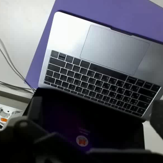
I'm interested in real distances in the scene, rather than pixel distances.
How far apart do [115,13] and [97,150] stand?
1.294 feet

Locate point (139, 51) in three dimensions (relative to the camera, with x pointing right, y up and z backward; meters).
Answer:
(0.128, 0.068, -0.476)

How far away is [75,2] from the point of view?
0.44 metres

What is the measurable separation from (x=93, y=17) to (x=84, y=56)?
0.297ft

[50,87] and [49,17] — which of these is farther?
[50,87]

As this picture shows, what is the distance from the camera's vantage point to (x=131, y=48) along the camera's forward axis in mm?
475

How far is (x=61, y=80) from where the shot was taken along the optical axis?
0.53 m

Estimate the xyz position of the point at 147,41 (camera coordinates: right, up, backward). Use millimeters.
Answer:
(144, 87, -465)

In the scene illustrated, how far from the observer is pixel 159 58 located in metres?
0.48

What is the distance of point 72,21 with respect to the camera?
1.502 ft

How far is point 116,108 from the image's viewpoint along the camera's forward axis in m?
0.55

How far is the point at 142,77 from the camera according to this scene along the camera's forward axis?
504 mm

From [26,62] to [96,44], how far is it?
193mm

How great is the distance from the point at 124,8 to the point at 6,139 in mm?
404

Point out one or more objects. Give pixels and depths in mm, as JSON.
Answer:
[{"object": "laptop", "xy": [114, 48], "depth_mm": 479}]

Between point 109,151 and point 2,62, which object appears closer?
point 109,151

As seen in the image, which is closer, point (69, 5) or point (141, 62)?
point (69, 5)

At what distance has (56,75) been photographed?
0.53m
